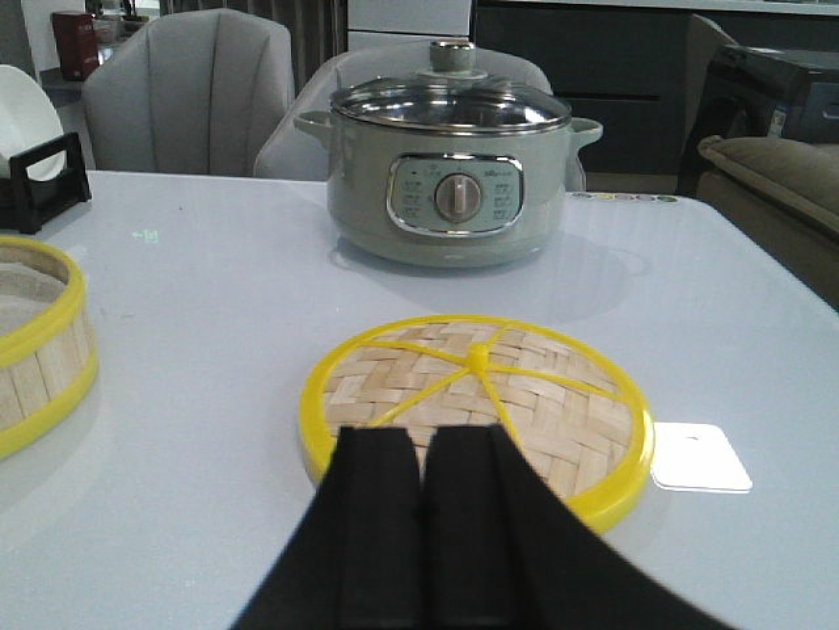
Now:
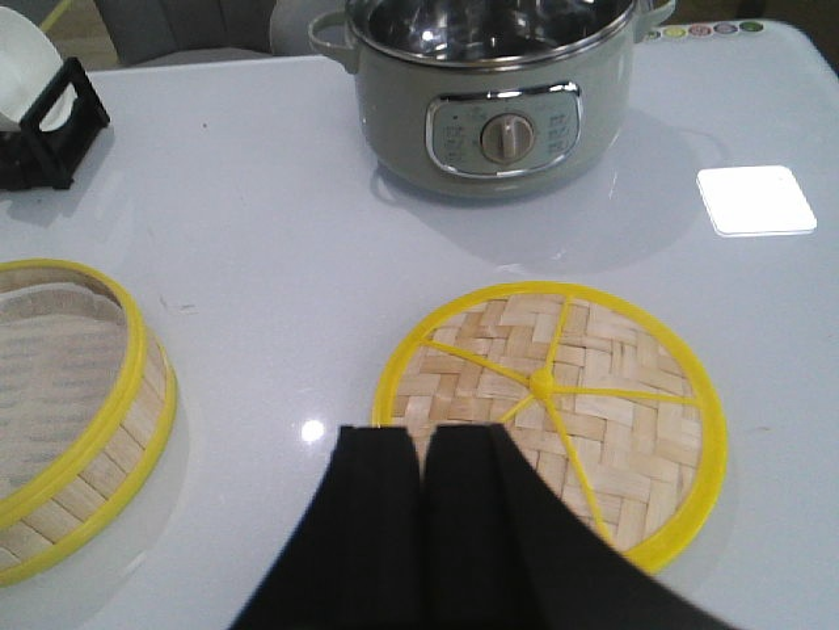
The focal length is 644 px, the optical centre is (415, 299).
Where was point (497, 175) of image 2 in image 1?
[447, 233]
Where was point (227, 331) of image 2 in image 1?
[164, 335]
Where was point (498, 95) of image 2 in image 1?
[453, 156]
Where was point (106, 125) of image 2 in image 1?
[86, 200]
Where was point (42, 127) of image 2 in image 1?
[29, 173]
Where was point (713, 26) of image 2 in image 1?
[635, 196]
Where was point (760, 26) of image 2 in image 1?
[675, 199]
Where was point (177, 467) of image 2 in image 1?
[80, 429]
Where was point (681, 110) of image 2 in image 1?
[609, 237]
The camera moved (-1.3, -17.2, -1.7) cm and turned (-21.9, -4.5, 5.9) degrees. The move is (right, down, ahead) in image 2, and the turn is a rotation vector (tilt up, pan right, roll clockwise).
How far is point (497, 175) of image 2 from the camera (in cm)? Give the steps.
Match in image 1: (447, 233)
Lens distortion: small
Corrected for the turn = (447, 233) rotated by (21.9, 4.5, -5.9) degrees = (484, -47)
Disparity in y = -47 - 175 = -222 px
Pixels from centre = -47 - 299 = -346 px
Depth = (focal length · move down - pixels from centre · move ahead) / disparity = (644 · (-17.2) - (-346) · (-1.7)) / (-222) = (-11076.8 - 588.2) / (-222) = -11665 / (-222) = 52.5 cm
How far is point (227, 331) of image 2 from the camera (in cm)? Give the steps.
Match in image 1: (164, 335)
Lens distortion: small
Corrected for the turn = (164, 335) rotated by (21.9, 4.5, -5.9) degrees = (203, 108)
Disparity in y = 108 - 331 = -223 px
Pixels from centre = 108 - 299 = -191 px
Depth = (focal length · move down - pixels from centre · move ahead) / disparity = (644 · (-17.2) - (-191) · (-1.7)) / (-223) = (-11076.8 - 324.7) / (-223) = -11401.5 / (-223) = 51.1 cm
